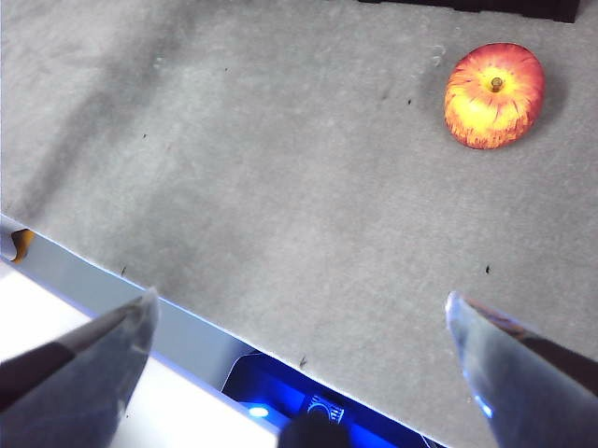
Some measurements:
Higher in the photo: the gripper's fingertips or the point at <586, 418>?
The gripper's fingertips.

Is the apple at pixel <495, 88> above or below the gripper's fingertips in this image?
Above.

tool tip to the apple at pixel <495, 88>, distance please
About 0.244 m.

